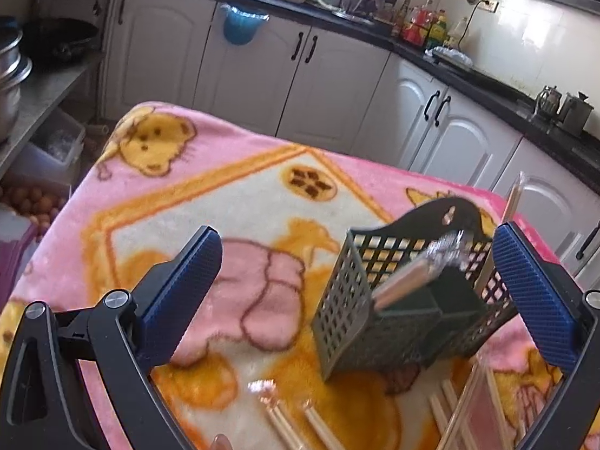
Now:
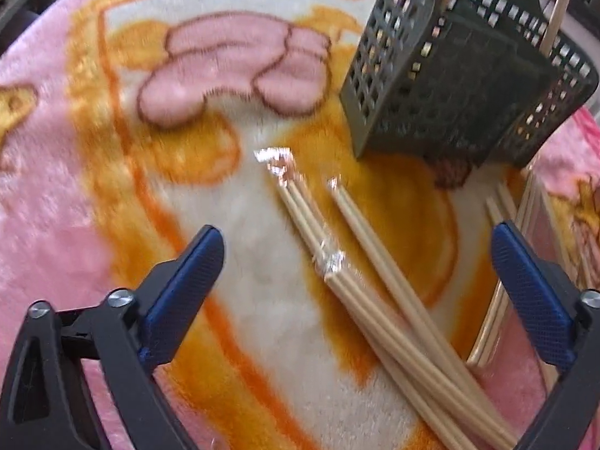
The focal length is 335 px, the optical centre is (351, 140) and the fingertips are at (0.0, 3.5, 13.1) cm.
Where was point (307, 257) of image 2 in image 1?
out of view
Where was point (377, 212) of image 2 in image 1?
[339, 422]
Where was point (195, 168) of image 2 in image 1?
[207, 397]
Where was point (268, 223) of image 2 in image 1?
[262, 434]
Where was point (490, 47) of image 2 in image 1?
[420, 317]
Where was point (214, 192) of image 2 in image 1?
[223, 414]
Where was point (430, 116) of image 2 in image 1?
[379, 352]
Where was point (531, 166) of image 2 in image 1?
[478, 354]
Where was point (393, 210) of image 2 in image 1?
[351, 418]
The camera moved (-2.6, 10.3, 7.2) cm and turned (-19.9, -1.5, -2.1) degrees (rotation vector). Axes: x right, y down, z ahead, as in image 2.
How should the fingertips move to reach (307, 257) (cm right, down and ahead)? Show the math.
Same point in image 1: out of view, so can't triangulate
Depth by eye ~ 15.4 cm
Right of the camera ~ -2.2 cm
Down from the camera ~ 5.6 cm
Offset = (right, down, depth) - fingertips = (-2.2, 5.6, 15.4) - (0.0, 3.5, 13.1) = (-2.2, 2.1, 2.3) cm
Between the fingers? no
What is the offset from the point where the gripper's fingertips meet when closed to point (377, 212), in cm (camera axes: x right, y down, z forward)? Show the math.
Same point in image 1: (339, 422)
Lens distortion: too large to triangulate
Depth by eye ~ 18.9 cm
Right of the camera = (x - centre x) * depth / focal length = (377 - 351) * 18.9 / 335 = 1.5 cm
Down from the camera = (y - centre y) * depth / focal length = (212 - 140) * 18.9 / 335 = 4.1 cm
Offset = (right, down, depth) - fingertips = (1.5, 4.1, 18.9) - (0.0, 3.5, 13.1) = (1.5, 0.6, 5.8) cm
Between the fingers? no
